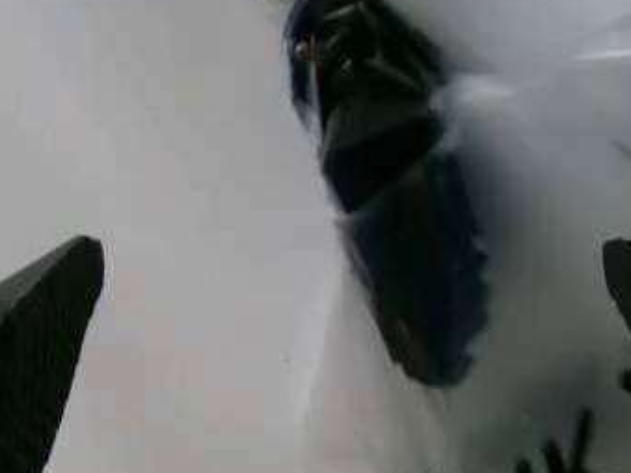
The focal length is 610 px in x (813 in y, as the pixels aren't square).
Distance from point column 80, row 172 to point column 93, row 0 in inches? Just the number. 3
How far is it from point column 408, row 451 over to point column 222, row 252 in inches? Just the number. 5
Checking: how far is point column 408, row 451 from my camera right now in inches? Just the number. 9
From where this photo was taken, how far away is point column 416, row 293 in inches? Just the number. 7
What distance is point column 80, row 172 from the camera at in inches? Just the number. 13
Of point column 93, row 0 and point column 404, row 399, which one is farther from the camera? point column 93, row 0
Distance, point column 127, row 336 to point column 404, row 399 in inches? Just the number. 9
